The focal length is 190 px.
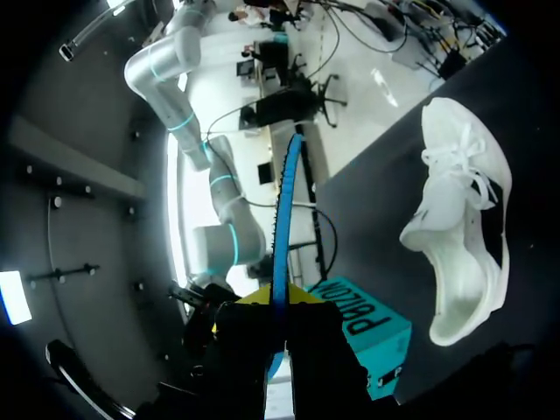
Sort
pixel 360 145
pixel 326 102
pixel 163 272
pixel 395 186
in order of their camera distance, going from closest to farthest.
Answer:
pixel 395 186
pixel 360 145
pixel 326 102
pixel 163 272

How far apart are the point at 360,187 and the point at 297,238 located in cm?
273.9

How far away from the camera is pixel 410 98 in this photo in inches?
31.38

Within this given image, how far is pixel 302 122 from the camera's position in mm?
3160

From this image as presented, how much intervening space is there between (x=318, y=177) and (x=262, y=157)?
41.62 inches

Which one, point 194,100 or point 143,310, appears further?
point 194,100

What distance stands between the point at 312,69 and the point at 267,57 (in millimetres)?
1114

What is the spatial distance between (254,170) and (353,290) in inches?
115.72

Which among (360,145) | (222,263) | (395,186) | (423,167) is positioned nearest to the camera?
(423,167)

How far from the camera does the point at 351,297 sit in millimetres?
471

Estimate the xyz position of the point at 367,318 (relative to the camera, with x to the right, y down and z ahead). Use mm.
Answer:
(201, 242, 346)

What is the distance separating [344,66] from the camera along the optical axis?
139.4 cm

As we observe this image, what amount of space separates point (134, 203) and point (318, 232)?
11.172 ft

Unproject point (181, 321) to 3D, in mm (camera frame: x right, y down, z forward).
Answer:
(-1862, 2011, 2695)

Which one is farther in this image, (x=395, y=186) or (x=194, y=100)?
(x=194, y=100)

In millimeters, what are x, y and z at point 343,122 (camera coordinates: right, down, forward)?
(705, -1029, 1805)

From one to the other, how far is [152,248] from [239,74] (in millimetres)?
4085

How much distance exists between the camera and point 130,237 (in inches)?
93.86

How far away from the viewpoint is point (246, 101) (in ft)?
10.835

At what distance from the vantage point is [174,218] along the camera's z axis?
2.683 meters

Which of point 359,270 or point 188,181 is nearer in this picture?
point 359,270

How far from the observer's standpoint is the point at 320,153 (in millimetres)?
2671

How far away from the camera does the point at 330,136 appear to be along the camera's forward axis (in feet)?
7.277
